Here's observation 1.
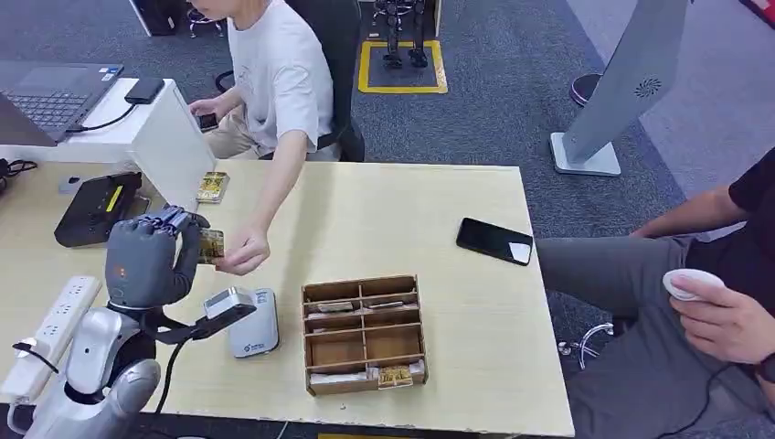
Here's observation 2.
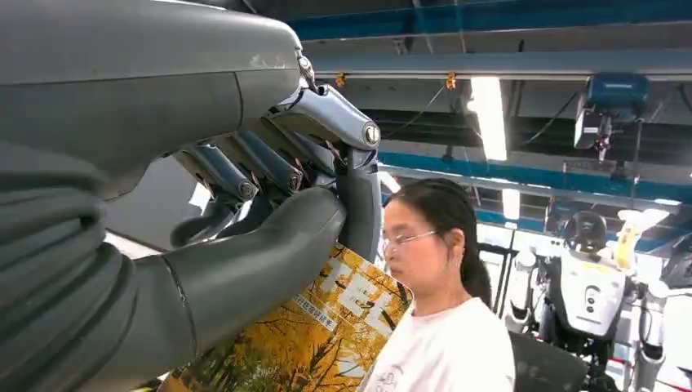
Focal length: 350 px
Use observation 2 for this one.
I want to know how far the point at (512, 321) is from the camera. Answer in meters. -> 1.63 m
